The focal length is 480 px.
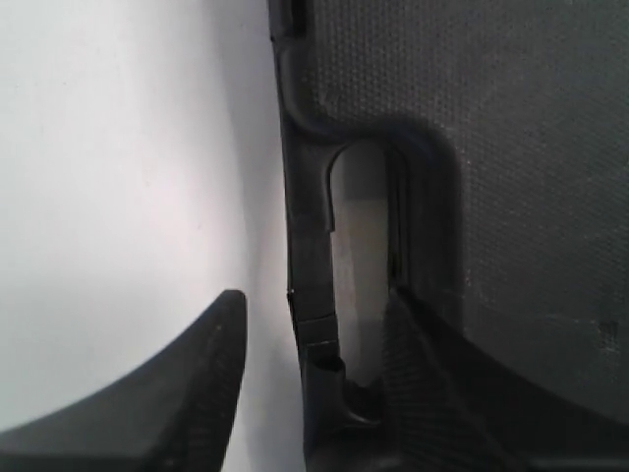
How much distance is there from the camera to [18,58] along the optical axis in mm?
177

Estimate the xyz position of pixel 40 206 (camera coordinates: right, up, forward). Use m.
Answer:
(-0.106, 0.003, 0.190)

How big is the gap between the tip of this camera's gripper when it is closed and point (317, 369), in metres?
0.052

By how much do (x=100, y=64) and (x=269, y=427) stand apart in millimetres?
169

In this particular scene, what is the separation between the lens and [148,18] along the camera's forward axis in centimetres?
17.9

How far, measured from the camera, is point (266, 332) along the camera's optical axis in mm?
211

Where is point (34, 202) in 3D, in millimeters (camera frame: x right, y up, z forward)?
(-107, 5, 189)

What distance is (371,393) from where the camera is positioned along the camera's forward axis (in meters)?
0.176

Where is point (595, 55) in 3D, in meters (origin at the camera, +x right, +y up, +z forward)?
(0.080, 0.045, 0.139)

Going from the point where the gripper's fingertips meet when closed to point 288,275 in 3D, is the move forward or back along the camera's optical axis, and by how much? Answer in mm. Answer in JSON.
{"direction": "forward", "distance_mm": 49}

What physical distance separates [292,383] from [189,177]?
10.3 centimetres

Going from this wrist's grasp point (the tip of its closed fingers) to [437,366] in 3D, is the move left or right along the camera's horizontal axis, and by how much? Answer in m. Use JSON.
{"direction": "right", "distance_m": 0.019}

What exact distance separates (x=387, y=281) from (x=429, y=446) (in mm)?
122

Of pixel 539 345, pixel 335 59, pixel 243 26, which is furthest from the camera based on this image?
pixel 243 26

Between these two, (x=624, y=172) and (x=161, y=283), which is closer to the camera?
(x=624, y=172)

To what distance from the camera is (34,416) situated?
209 mm

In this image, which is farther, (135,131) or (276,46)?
(135,131)

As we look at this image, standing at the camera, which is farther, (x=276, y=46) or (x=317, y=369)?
(x=317, y=369)

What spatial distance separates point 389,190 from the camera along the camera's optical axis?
0.187 m

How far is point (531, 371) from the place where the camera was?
6.18 inches

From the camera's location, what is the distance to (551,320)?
0.505ft

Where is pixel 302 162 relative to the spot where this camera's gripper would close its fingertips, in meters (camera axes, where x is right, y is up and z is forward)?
(-0.005, 0.048, 0.035)

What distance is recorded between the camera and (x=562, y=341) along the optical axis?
0.512 ft

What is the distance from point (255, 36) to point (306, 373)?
124 millimetres

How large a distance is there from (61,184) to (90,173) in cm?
1.2

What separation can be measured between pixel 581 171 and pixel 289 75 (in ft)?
0.298

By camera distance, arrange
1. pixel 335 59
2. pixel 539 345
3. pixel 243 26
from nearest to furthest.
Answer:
pixel 335 59 < pixel 539 345 < pixel 243 26
